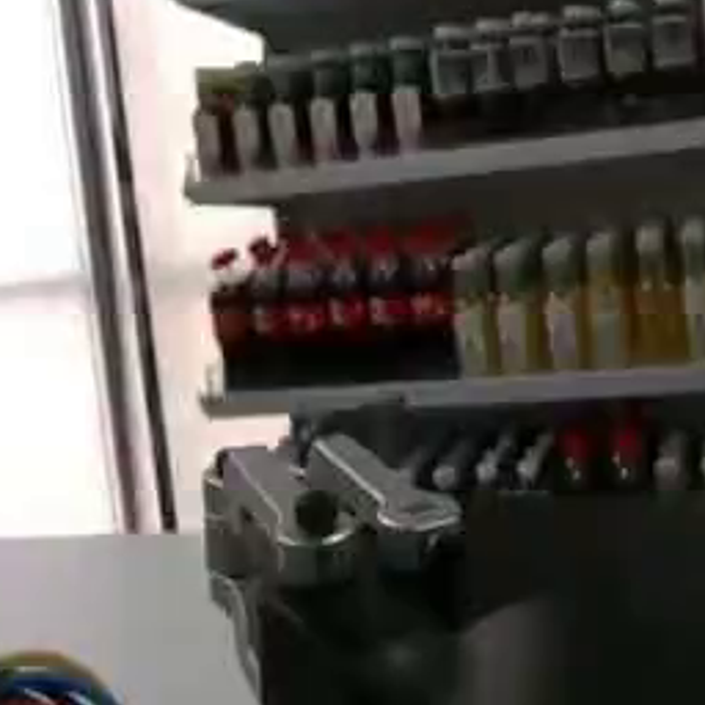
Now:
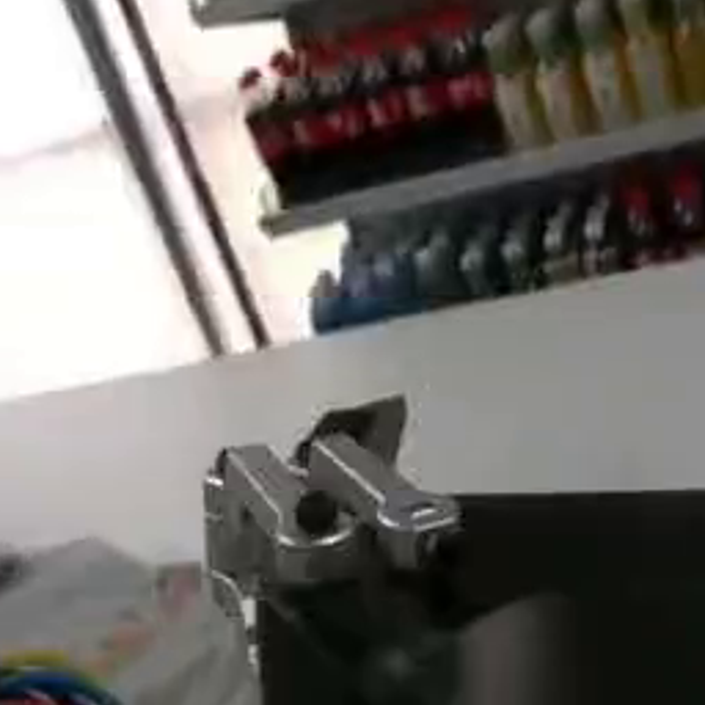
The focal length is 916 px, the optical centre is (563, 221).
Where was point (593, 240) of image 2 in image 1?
[526, 480]
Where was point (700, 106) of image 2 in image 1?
[651, 363]
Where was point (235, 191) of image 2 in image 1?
[183, 366]
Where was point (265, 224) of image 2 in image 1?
[207, 404]
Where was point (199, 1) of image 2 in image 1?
[195, 178]
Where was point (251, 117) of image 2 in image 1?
[216, 296]
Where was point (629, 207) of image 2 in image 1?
[567, 453]
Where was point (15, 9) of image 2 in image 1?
[26, 153]
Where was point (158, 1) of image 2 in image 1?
[159, 173]
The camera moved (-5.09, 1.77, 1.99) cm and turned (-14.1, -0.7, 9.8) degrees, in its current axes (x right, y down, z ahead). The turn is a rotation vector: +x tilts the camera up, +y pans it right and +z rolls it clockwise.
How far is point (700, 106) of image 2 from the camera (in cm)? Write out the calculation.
In image 1: (651, 363)
Lens distortion: small
Without the rotation = (651, 363) rotated by (14.1, 0.7, -9.8) degrees = (665, 119)
Shift in x = 665 - 700 = -35 px
Pixels from centre = 665 - 563 = 102 px
Depth = (focal length × move right - pixels from centre × move ahead) / shift = (916 × (-5.09) - 102 × 1.99) / (-35) = (-4662.44 - 202.98) / (-35) = -4865.42 / (-35) = 139.0 cm
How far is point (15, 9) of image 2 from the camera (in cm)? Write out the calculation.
In image 1: (26, 153)
Lens distortion: too large to triangulate
Depth by eye ≈ 226.1 cm
